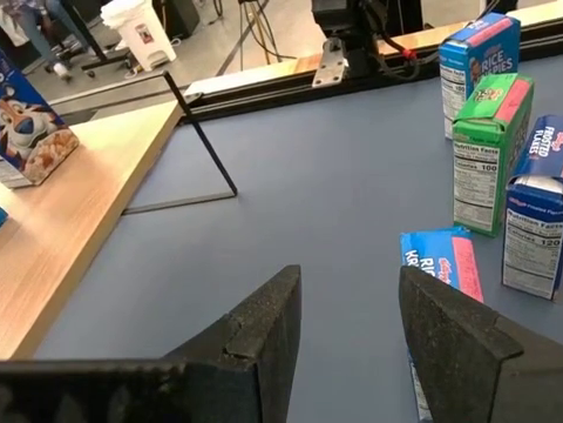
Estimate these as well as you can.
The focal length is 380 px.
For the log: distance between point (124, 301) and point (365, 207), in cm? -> Approximately 29.6cm.
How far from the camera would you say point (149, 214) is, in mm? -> Approximately 560mm.
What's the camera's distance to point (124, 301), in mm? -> Approximately 453mm.
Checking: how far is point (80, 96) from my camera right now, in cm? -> Approximately 349.3cm.
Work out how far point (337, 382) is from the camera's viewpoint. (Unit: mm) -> Approximately 297mm.
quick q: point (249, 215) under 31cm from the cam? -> No.
